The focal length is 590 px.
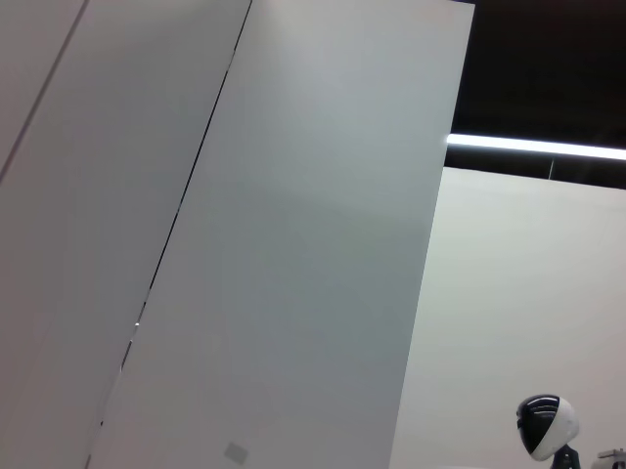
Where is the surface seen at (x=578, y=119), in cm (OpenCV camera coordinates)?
(151.1, -65.3, 334.3)

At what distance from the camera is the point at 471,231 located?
284.4 cm

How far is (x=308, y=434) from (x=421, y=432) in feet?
5.807

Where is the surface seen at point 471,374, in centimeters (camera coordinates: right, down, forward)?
(69.6, 58.1, 252.0)

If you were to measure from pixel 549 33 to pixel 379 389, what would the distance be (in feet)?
8.763

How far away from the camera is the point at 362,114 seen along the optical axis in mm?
962

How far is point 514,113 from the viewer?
3.420m

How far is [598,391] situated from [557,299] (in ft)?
1.351

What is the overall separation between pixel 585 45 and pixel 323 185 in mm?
2575

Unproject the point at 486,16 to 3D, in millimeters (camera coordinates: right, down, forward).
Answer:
(875, -1075, 2921)

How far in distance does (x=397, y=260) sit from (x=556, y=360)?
1968mm

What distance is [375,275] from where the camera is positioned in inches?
34.16

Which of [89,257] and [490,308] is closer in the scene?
[89,257]

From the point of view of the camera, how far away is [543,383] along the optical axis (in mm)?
2507

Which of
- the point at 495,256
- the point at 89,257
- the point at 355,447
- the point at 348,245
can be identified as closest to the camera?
the point at 89,257

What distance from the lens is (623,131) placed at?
10.965 feet

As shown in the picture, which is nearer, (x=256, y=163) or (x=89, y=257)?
(x=89, y=257)

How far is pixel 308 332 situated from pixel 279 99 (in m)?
0.393

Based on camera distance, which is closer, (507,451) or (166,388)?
(166,388)

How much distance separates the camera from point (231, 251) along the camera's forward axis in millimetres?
893

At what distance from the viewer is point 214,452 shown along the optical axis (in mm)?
789

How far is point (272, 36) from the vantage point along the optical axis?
3.379 feet

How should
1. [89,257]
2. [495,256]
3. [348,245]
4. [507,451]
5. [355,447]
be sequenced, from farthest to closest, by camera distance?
[495,256], [507,451], [348,245], [355,447], [89,257]
